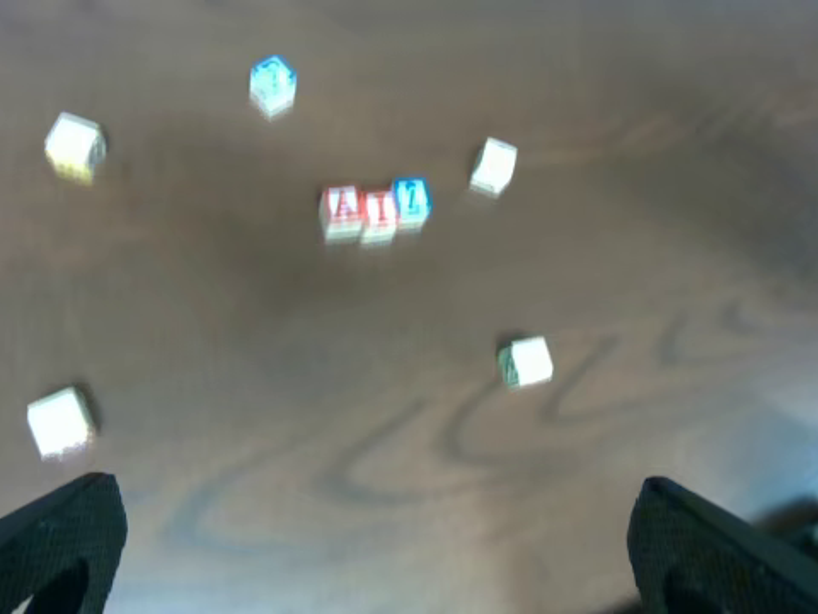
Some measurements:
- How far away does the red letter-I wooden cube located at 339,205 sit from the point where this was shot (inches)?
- 17.8 inches
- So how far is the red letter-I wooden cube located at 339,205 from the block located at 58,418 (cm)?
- 25.4 centimeters
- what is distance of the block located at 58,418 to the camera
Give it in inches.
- 14.0 inches
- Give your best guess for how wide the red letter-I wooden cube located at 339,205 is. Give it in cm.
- 3.5 centimeters
